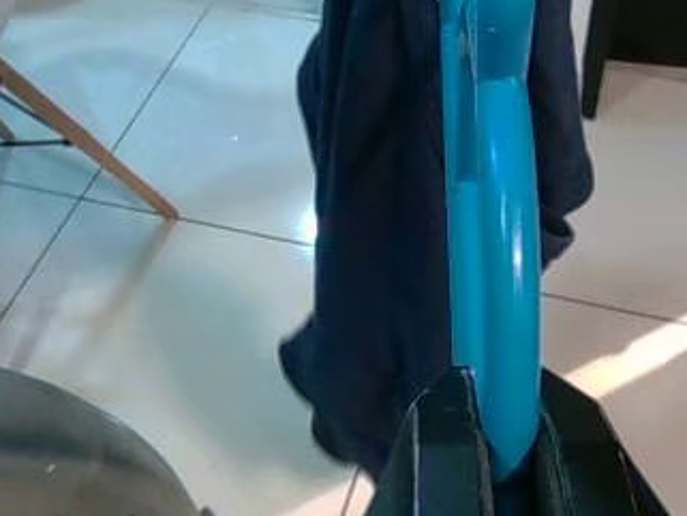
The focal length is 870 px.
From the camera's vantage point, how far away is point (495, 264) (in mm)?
82

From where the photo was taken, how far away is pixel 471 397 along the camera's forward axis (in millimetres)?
85

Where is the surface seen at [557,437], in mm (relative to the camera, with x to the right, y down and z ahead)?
(20, 17, 80)

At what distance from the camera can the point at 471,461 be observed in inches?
3.05

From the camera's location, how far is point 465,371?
0.088 meters

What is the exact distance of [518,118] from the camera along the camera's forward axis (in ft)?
0.317

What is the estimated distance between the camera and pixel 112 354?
1.160 metres

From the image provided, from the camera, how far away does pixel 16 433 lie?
0.475m

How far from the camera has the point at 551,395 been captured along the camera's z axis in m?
0.086

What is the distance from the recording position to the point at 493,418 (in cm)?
8.2

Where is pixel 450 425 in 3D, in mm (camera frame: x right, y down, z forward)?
(10, 16, 82)
